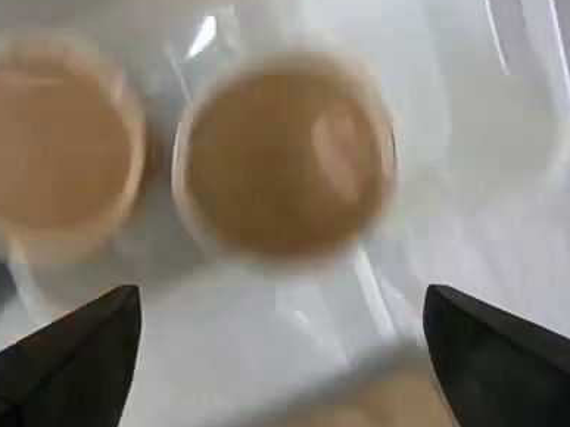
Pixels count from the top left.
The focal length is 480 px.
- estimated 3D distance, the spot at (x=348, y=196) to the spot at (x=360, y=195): 0.3 cm
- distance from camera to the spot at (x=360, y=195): 12.6 cm
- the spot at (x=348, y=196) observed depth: 12.5 cm
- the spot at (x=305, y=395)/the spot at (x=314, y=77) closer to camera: the spot at (x=314, y=77)
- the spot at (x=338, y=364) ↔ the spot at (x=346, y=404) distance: 2.0 cm
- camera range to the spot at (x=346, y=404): 24.7 cm
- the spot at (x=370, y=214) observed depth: 12.7 cm
